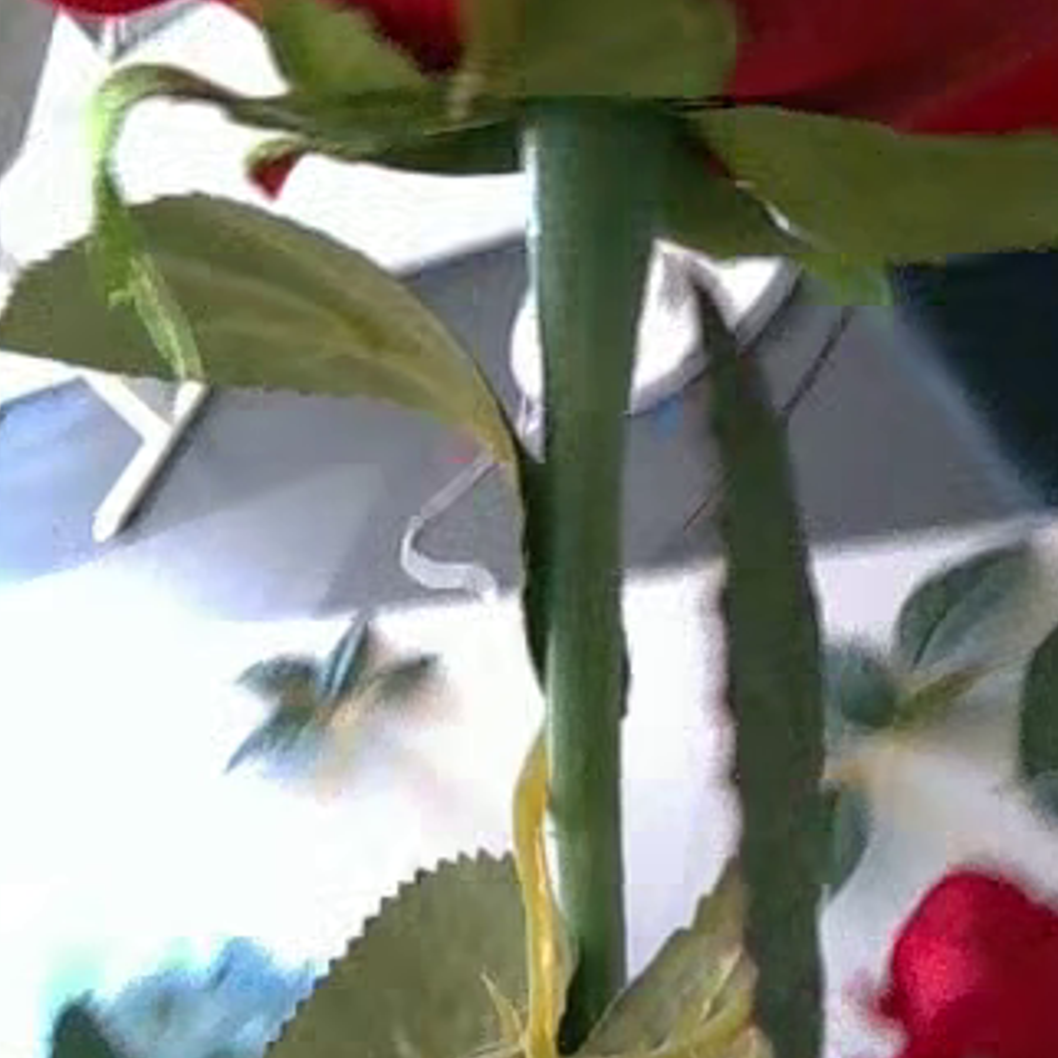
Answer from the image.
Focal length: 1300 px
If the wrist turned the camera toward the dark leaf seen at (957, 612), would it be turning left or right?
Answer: right
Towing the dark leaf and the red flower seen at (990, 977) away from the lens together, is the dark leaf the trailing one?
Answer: no
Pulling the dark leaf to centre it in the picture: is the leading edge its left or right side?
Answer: left
